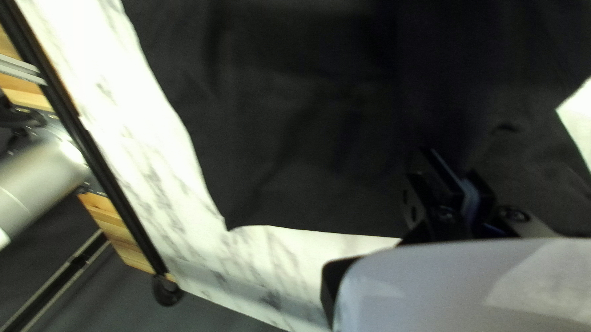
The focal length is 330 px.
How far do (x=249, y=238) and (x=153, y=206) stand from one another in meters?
0.186

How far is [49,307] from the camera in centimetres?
90.2

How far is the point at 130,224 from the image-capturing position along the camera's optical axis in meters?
0.638

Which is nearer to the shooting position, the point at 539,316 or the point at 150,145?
the point at 539,316

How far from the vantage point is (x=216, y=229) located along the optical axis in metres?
0.543

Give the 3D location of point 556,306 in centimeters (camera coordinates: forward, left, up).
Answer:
(6.3, -5.0, -2.5)

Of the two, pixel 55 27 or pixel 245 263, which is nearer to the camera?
pixel 55 27

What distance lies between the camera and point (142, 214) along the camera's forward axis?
0.612 m

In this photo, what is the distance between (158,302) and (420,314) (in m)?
0.826

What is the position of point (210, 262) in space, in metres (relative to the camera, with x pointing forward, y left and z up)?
(0.638, 0.166, -0.171)

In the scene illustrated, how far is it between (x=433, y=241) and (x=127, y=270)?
1.024m

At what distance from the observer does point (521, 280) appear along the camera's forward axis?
0.225 feet

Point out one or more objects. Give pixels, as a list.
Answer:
- t-shirt (289, 123)

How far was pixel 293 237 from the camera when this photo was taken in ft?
1.561

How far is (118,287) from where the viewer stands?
906 mm

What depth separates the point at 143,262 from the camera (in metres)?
0.782

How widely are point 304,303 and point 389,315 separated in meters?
0.572

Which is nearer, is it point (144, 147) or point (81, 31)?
point (81, 31)
